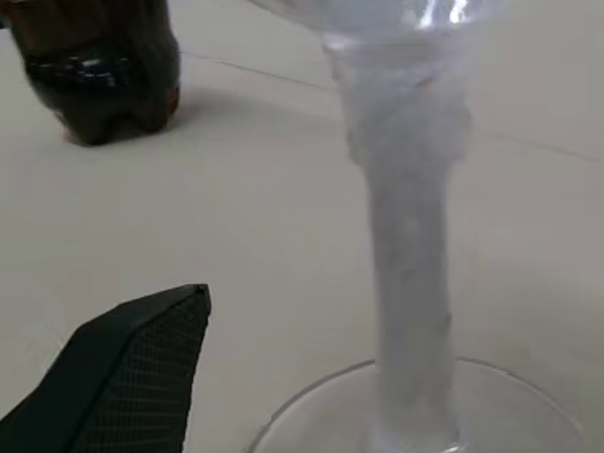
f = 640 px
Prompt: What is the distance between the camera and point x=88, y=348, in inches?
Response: 2.9 in.

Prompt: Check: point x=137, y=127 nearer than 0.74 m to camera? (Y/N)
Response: Y.

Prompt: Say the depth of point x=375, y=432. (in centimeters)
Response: 13.4 cm.

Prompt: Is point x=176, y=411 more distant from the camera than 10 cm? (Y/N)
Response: N.

